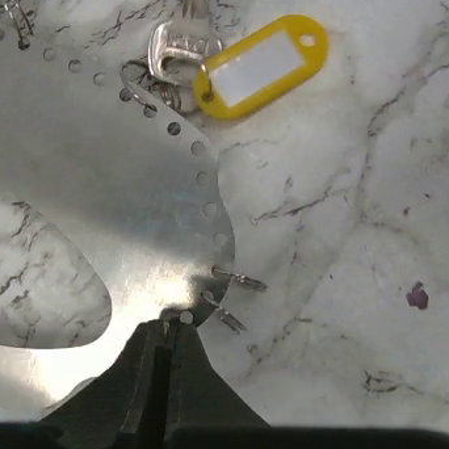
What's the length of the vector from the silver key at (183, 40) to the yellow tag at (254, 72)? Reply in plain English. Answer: That's roughly 2.7 cm.
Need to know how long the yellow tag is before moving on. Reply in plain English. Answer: I'd say 4.8 cm.
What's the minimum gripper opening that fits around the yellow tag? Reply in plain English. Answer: roughly 2.2 cm
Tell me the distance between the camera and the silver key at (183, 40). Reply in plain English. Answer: Roughly 17.5 cm.
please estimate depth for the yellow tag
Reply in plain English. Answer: Estimated at 17.2 cm.
